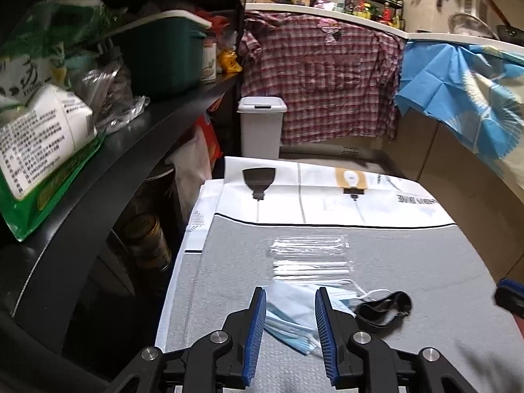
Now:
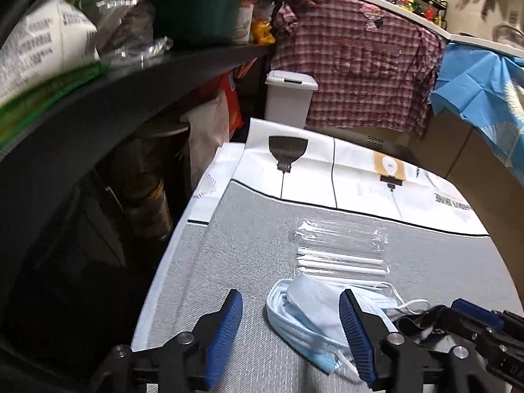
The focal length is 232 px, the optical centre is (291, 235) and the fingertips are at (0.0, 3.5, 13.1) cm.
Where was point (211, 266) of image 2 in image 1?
[207, 283]
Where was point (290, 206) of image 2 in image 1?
[265, 228]
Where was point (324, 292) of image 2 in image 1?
[295, 292]
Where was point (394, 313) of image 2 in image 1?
[357, 303]
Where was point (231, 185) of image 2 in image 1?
[215, 218]
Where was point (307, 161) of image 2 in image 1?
[277, 187]
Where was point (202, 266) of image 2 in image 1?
[200, 284]
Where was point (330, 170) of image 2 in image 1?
[297, 192]
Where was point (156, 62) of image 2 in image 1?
[140, 122]
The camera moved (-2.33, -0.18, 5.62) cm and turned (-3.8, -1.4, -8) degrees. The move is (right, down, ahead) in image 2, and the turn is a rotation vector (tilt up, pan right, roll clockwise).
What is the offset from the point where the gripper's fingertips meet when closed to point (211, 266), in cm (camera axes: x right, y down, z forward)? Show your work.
Same point in image 1: (207, 283)
Lens distortion: too large to triangulate
Depth by eye ≈ 17.5 cm
Right of the camera ≈ -6.3 cm
Down from the camera ≈ 2.4 cm
Offset = (right, down, depth) − fingertips = (-6.3, 2.4, 17.5) − (0.0, 3.5, 13.1) = (-6.3, -1.1, 4.4) cm
Between the fingers? no
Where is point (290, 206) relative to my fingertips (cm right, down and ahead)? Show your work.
Same point in image 1: (265, 228)
Lens distortion: small
With the camera's turn undone = (265, 228) rotated by (3.8, 1.4, 8) degrees = (273, 209)
Disparity in x = 273 − 290 = -17 px
Pixels from centre = 273 − 291 = -18 px
Depth = (focal length × move right − pixels from centre × move ahead) ÷ disparity = (232 × (-2.33) − (-18) × 5.62) ÷ (-17) = (-540.56 − (-101.16)) ÷ (-17) = -439.4 ÷ (-17) = 25.8 cm
Right of the camera = (x − centre x) × depth ÷ focal length = (290 − 291) × 25.8 ÷ 232 = -0.1 cm
Down from the camera = (y − centre y) × depth ÷ focal length = (206 − 235) × 25.8 ÷ 232 = -3.2 cm
Offset = (right, down, depth) − fingertips = (-0.1, -3.2, 25.8) − (0.0, 3.5, 13.1) = (-0.1, -6.7, 12.7) cm
Between the fingers? no
